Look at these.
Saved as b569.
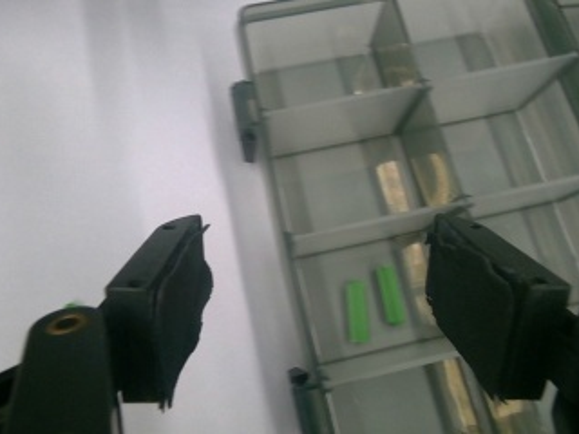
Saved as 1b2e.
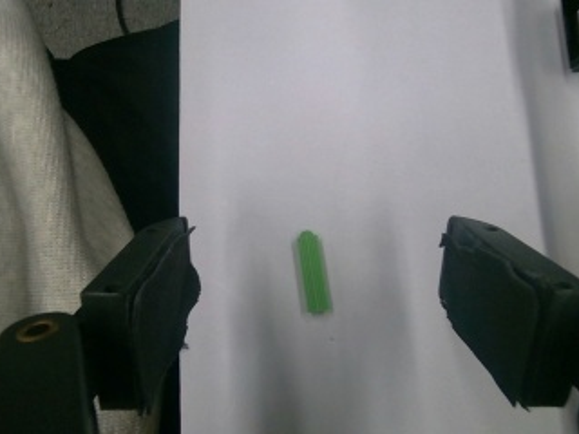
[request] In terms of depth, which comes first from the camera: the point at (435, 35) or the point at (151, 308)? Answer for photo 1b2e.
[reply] The point at (151, 308).
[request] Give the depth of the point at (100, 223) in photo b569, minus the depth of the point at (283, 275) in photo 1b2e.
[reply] 1.9 inches.
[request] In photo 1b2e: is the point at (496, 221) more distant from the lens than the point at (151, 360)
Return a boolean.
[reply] True
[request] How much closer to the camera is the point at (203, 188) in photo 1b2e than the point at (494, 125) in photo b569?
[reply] 2.2 inches.
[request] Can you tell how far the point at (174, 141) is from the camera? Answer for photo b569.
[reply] 7.4 inches.
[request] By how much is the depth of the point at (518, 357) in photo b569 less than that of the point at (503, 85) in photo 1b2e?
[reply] 2.5 inches.
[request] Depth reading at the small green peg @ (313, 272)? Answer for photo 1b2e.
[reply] 4.9 inches.
